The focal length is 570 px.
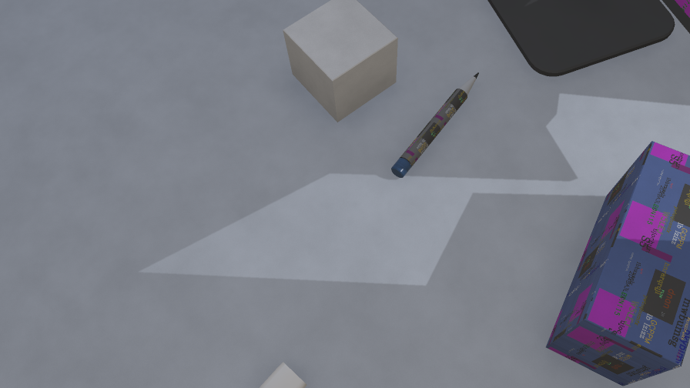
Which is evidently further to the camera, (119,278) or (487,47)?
(487,47)

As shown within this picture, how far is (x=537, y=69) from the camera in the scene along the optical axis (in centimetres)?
60.6

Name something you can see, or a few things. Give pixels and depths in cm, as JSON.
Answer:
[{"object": "marker", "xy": [432, 129], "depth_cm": 57.1}, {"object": "box", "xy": [634, 275], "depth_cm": 40.7}]

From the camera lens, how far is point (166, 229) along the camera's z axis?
55.5 centimetres

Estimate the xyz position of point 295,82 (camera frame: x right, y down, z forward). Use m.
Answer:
(-0.054, -0.121, 0.623)

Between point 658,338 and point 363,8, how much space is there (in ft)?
1.273

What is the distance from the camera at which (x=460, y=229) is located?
1.769 feet

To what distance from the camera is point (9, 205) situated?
0.577 metres

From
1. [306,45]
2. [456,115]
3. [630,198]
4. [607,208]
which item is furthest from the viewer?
[456,115]

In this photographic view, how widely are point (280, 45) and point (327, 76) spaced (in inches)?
5.39

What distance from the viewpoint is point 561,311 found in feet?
1.626

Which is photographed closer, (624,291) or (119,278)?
(624,291)

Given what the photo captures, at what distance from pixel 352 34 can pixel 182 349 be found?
33.3 cm

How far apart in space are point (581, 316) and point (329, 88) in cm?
30.2

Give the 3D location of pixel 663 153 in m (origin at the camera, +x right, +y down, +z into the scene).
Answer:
(0.249, -0.032, 0.448)

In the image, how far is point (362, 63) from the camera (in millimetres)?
544

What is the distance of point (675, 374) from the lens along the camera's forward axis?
0.473 meters

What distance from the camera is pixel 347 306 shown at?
51.3 centimetres
